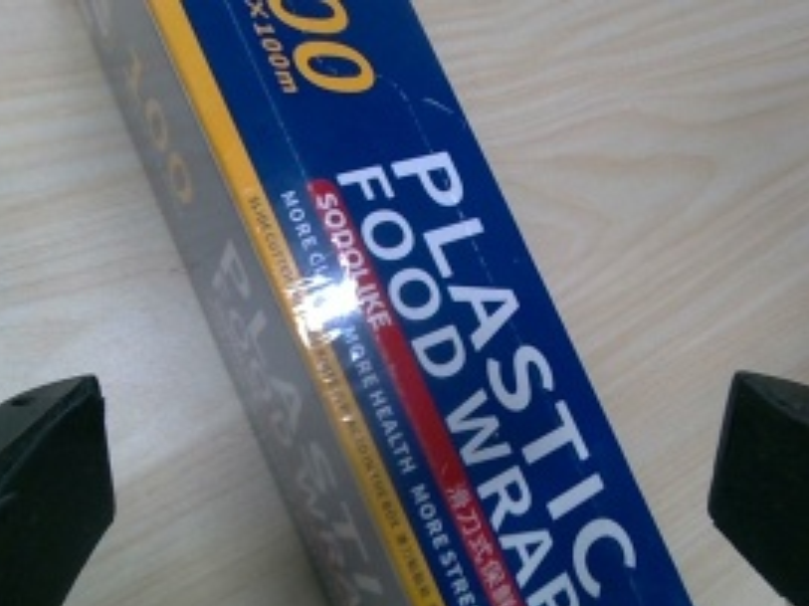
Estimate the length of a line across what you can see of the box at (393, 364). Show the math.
Actual span ≈ 6.9 cm
Opposite edges: (254, 428), (544, 296)
Apparent span = √((544 − 254)² + (428 − 296)²) = 319 px
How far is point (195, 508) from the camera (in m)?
0.146
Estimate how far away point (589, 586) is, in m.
0.111
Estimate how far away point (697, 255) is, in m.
0.208
